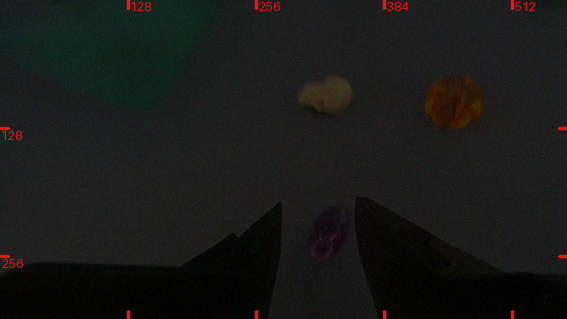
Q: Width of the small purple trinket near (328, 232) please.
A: 0.5 in
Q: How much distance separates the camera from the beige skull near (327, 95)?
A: 5.1 in
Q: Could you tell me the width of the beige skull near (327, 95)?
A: 0.6 in
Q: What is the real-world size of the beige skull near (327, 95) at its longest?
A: 1.0 in
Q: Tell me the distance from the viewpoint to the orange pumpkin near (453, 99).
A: 4.8 in
